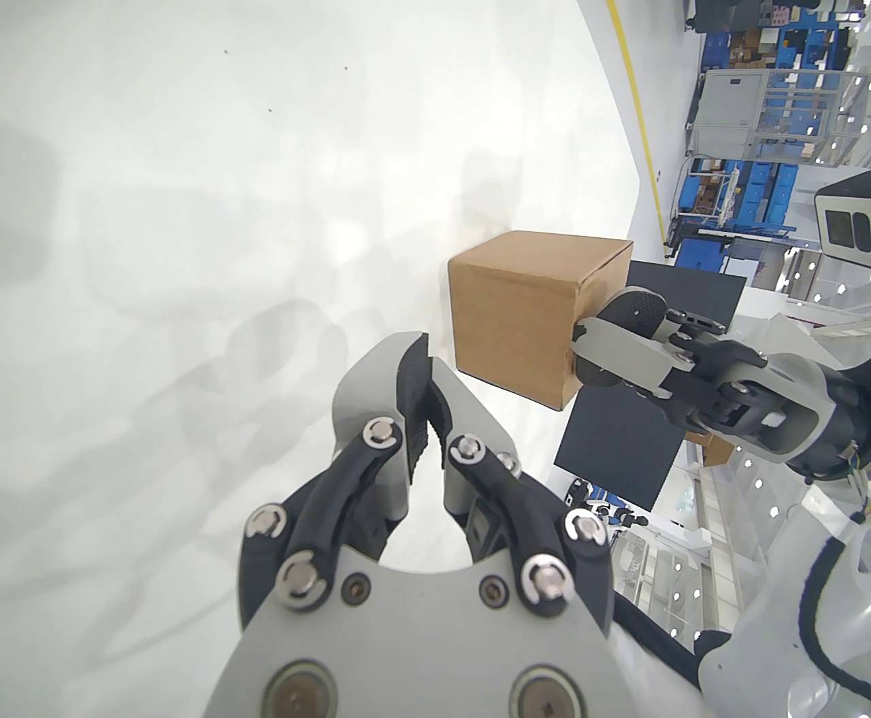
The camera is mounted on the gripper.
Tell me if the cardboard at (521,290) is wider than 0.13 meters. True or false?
false

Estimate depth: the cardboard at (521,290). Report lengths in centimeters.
17 centimeters

